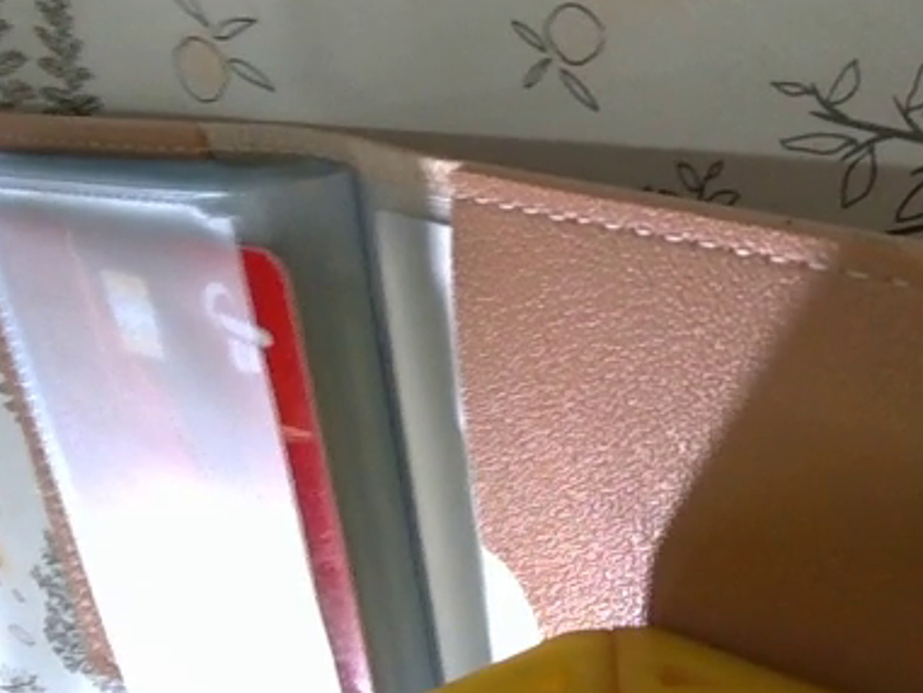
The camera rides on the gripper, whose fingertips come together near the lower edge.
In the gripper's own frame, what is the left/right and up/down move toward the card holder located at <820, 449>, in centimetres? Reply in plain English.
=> Adjust 1.5 cm to the right and 3.2 cm up.
